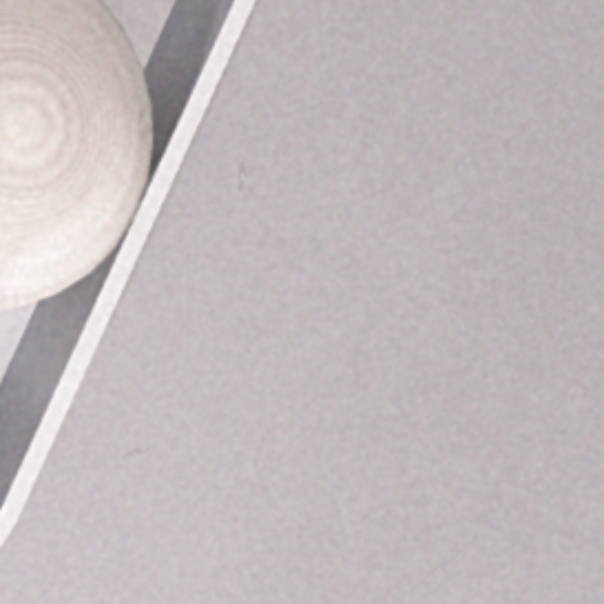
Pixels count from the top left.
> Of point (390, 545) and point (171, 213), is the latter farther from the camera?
no
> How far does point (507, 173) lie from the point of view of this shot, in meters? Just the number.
0.252
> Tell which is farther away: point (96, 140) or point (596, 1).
point (596, 1)
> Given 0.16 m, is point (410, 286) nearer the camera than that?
no
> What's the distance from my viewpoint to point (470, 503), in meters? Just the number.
0.261
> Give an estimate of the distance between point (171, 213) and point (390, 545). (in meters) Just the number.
0.107
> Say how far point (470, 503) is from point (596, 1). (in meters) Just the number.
0.133
